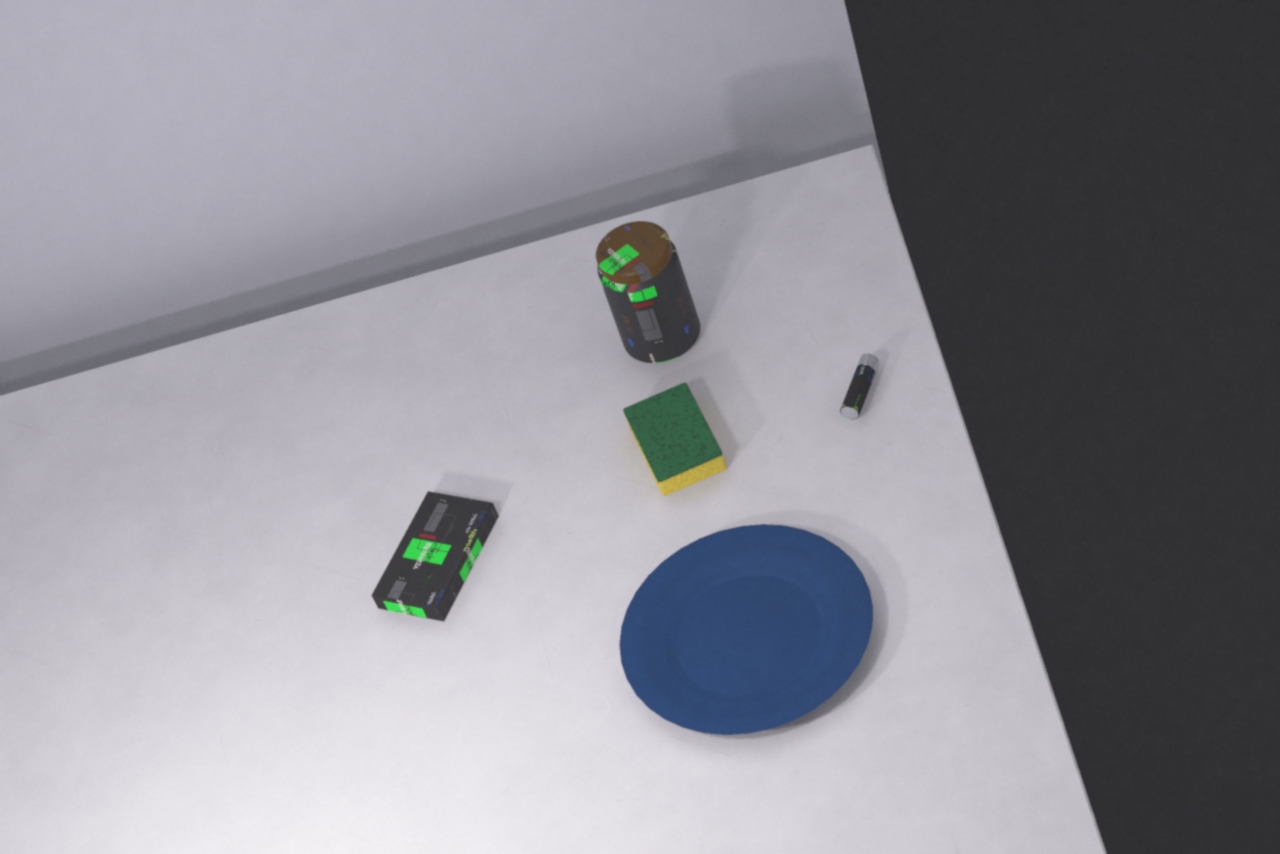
<question>Give me the depth of the plate at x=746, y=629.</question>
<answer>approx. 2.27 metres</answer>
<question>How far does the box at x=435, y=556 sit from the battery at x=859, y=386?</question>
<answer>approx. 0.41 metres</answer>
<question>Quick one: depth of the battery at x=859, y=386?</question>
<answer>approx. 2.40 metres</answer>
<question>From where this photo was taken, how far away is the box at x=435, y=556?</question>
<answer>approx. 2.38 metres</answer>
